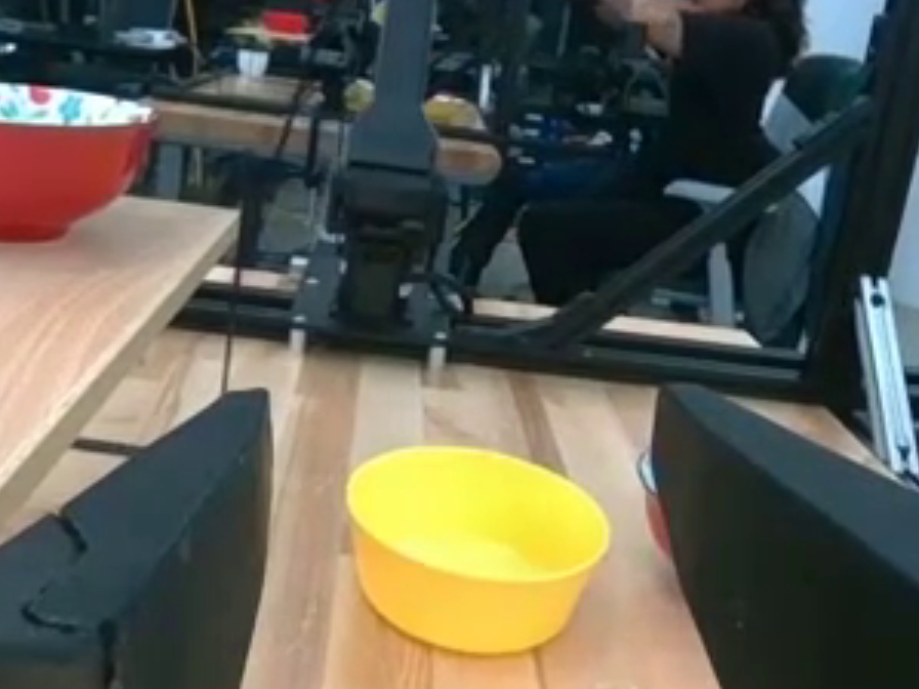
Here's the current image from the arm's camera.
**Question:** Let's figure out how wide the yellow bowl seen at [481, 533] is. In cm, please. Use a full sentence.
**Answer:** Side to side, the width of the yellow bowl seen at [481, 533] is about 9.9 centimetres.

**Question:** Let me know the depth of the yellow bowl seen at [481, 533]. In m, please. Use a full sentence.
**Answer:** The camera is separated from the yellow bowl seen at [481, 533] by 0.505 metres.

